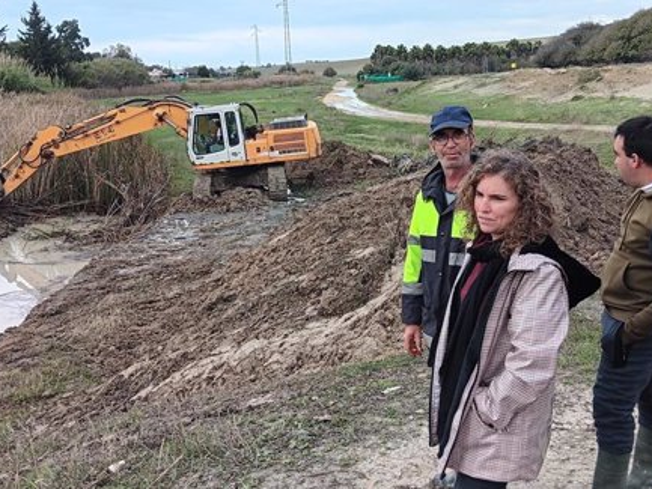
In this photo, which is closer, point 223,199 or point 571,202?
point 571,202

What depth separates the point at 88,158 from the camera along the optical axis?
1969 centimetres

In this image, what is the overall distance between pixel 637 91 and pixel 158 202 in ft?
61.8

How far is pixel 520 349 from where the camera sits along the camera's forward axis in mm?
2589

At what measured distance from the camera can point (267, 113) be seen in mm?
40583

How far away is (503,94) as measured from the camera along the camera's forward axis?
3796 cm

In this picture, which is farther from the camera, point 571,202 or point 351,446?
point 571,202

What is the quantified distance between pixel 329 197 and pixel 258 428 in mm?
13110

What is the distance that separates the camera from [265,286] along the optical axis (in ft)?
32.0

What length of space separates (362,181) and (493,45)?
2059 inches

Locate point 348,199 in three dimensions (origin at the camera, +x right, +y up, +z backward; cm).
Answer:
(36, 72, -1270)

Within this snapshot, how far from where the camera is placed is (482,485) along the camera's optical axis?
2701 millimetres

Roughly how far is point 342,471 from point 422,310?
0.98m

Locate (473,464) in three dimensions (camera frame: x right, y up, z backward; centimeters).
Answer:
(50, -75, -269)

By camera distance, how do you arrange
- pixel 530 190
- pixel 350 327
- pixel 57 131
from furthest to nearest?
pixel 57 131
pixel 350 327
pixel 530 190

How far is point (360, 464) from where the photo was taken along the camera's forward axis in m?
4.22

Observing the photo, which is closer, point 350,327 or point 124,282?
point 350,327

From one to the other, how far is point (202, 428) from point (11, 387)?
4.65 m

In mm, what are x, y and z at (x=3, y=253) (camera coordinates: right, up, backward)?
(-6645, -186, -16788)

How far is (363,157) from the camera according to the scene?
68.4 ft

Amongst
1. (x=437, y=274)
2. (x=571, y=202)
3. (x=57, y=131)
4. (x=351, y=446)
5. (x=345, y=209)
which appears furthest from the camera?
(x=57, y=131)

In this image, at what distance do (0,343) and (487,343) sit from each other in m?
9.28

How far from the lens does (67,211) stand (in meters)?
20.0
